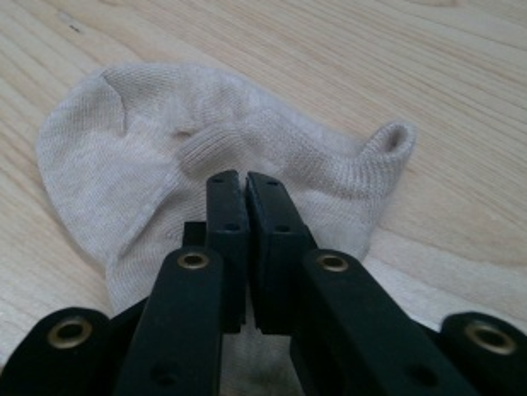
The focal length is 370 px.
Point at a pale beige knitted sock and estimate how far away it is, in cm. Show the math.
Location: (157, 125)
Edge pixels: (54, 202), (407, 125)
Apparent size = √((407 - 54)² + (202 - 125)²) = 361 px
Physical size ≈ 11.7 cm
Depth = focal length × physical size / apparent size = 370 × 11.7 / 361 = 12.0 cm
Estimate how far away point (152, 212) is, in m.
0.095
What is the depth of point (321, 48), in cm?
15.1
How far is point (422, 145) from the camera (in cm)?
13.0
